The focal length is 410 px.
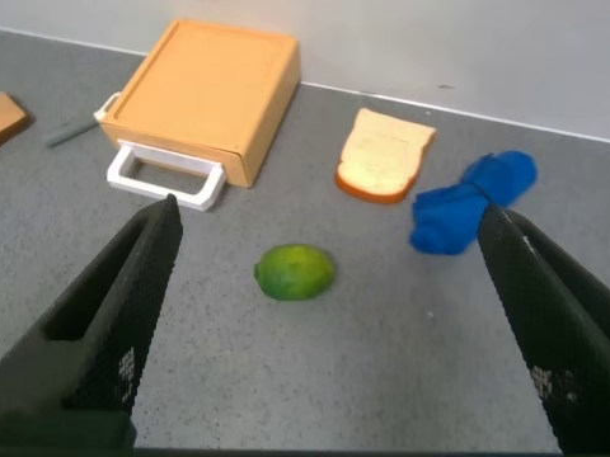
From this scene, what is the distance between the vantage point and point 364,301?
46.7 cm

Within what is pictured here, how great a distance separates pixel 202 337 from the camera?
0.457 metres

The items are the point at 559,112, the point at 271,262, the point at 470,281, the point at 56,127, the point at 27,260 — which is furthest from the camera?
the point at 56,127

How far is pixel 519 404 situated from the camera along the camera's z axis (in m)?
0.407

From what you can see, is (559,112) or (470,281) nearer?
(470,281)

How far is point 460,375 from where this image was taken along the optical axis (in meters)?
0.424

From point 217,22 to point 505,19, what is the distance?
1.245 ft

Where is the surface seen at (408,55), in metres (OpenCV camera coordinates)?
(0.137, -0.229, 0.549)

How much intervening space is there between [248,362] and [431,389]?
0.629ft

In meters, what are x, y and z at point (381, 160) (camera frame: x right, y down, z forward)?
(0.100, -0.088, 0.538)

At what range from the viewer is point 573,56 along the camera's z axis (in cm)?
48.6

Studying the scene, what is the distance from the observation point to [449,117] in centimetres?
59.4

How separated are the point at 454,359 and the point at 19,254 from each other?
21.21 inches

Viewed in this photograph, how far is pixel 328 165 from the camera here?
562mm

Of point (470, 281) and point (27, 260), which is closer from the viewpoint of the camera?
point (470, 281)

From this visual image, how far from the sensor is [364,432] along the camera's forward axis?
40.3 centimetres

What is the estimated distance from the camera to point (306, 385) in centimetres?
42.7

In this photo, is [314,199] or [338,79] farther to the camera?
[338,79]

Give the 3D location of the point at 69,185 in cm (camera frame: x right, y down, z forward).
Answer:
(-32.8, -5.9, 56.6)

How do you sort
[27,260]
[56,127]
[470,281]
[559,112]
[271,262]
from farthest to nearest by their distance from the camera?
[56,127] > [559,112] > [27,260] > [470,281] > [271,262]

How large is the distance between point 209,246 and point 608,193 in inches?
19.86

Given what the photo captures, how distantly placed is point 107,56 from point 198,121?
0.316 metres

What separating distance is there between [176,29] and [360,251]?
1.373 ft
